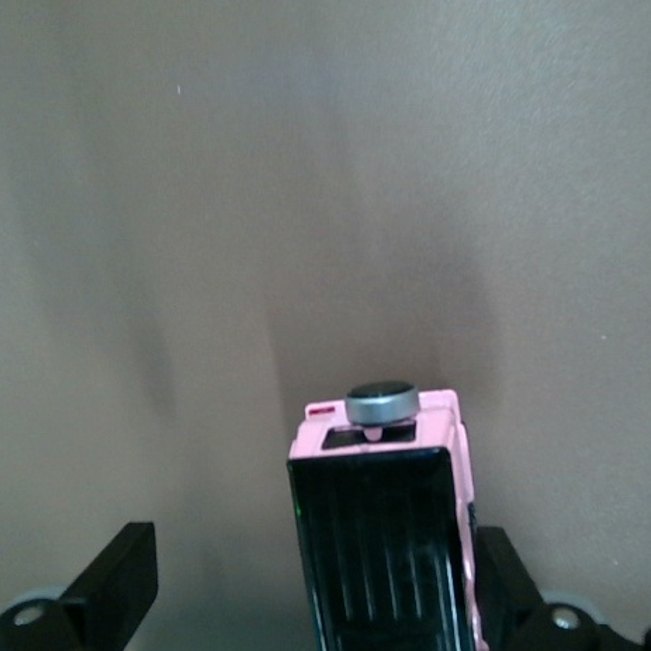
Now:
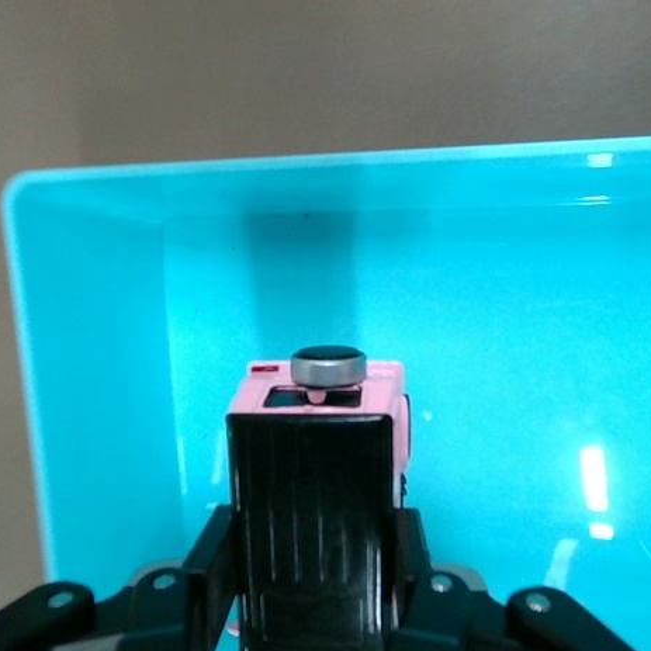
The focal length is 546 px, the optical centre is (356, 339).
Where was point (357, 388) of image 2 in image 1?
moved
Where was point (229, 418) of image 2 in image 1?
moved
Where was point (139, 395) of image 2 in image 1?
out of view
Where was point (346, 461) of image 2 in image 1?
moved
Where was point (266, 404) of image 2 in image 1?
moved
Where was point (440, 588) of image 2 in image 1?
on the gripper
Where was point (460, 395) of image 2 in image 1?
out of view
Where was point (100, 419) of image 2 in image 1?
out of view
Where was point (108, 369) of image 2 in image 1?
out of view
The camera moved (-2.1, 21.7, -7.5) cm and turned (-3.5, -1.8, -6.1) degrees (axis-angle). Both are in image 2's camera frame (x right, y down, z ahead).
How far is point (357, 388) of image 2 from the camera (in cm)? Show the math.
Same point in image 1: it moved, so can't triangulate
Estimated depth ≈ 15.4 cm
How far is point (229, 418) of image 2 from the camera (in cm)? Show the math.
Same point in image 1: it moved, so can't triangulate
Estimated depth ≈ 13.9 cm
